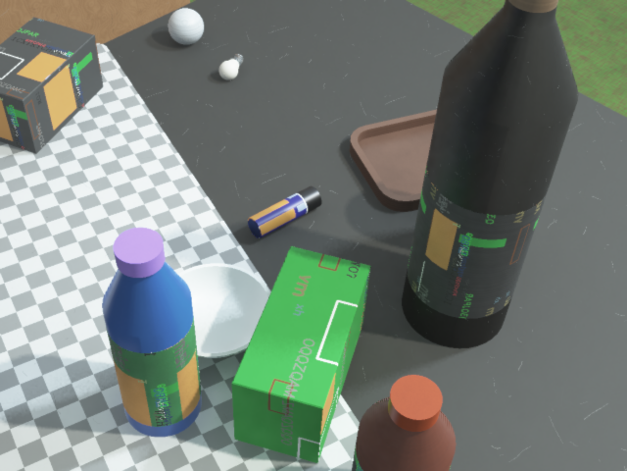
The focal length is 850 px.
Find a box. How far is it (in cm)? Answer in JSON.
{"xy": [300, 354], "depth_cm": 59.2}
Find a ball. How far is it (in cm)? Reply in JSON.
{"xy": [185, 26], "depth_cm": 94.3}
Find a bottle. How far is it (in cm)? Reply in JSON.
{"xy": [152, 337], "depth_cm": 53.9}
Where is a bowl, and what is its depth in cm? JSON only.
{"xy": [224, 307], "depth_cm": 70.7}
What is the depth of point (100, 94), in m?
0.90
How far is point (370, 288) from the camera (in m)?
0.74
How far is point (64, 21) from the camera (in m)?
1.26
